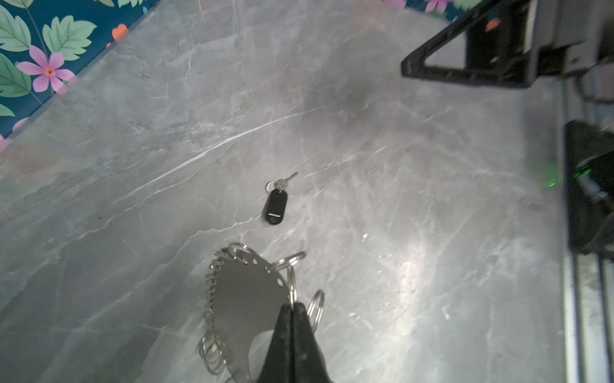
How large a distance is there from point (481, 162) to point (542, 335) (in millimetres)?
201

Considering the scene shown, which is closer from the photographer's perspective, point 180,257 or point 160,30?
point 180,257

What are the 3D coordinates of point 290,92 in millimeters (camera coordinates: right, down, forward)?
(-7, -150, 338)

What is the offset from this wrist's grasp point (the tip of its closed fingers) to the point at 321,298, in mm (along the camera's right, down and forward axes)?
(30, 55, 139)

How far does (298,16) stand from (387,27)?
0.171 meters

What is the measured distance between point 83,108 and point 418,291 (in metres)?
0.502

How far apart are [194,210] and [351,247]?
0.195 metres

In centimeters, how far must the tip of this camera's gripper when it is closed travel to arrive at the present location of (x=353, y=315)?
16.9

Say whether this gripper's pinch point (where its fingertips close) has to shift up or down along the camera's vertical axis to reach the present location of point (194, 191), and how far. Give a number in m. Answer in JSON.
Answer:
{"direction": "up", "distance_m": 0.053}

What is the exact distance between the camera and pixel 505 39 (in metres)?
0.139

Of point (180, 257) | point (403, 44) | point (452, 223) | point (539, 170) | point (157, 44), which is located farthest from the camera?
point (403, 44)

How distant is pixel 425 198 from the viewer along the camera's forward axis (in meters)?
0.285

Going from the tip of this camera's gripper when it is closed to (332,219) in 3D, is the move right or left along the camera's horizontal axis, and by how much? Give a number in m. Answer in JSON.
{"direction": "right", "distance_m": 0.047}

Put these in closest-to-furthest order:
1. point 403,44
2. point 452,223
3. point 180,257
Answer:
point 180,257, point 452,223, point 403,44

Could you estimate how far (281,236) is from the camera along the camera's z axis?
0.258m

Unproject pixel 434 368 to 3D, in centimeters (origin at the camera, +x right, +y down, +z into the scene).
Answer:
(14.4, 16.8, 21.9)

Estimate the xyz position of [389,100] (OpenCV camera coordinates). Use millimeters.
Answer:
(151, -139, 342)

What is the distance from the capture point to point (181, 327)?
0.222 meters

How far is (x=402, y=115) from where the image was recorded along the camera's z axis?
333 millimetres

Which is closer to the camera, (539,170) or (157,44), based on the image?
(539,170)

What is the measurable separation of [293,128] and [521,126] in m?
0.361

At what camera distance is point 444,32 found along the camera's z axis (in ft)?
0.494

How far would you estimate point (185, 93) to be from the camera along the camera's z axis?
328mm

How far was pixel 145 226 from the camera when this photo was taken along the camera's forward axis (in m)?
0.255

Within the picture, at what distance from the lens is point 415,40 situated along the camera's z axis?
398 mm

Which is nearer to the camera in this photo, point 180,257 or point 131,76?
point 180,257

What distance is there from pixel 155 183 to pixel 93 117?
0.469 feet
